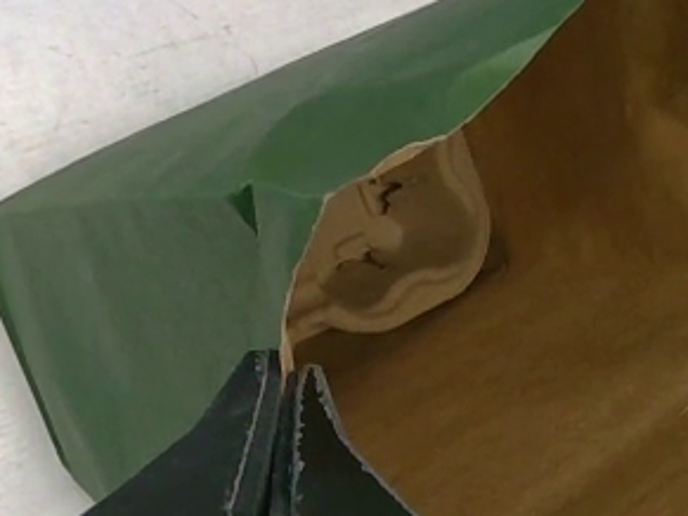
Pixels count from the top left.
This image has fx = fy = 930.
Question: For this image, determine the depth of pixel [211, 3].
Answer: 46.4 cm.

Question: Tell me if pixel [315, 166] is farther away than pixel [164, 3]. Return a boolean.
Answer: False

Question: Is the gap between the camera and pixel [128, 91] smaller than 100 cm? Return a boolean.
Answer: True

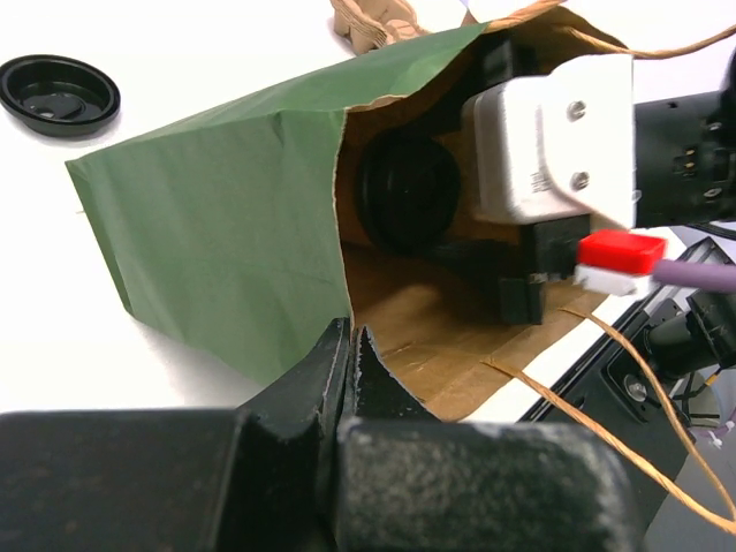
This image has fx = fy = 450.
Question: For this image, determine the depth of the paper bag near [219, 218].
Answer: 17.0 cm.

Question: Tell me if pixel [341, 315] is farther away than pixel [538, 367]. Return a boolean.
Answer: False

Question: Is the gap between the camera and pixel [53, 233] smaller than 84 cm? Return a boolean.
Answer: True

